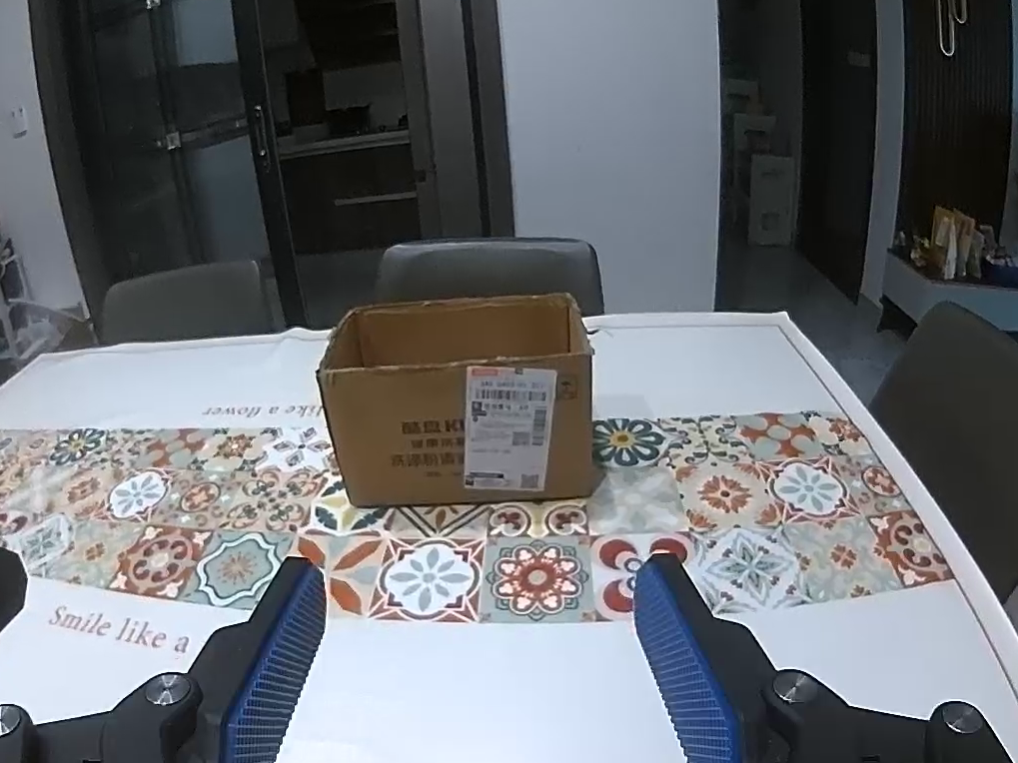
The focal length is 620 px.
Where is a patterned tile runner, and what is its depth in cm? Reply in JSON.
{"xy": [781, 510], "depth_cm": 51.9}
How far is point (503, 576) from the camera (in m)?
0.494
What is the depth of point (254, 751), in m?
0.082
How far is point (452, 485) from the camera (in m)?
0.561
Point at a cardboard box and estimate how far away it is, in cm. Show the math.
Position in the image: (405, 371)
Edges: (325, 409), (590, 394)
Apparent size = √((590 − 325)² + (409 − 394)²) = 265 px
Physical size ≈ 22.7 cm
Distance from the camera = focal length × physical size / apparent size = 620 × 22.7 / 265 = 53.1 cm
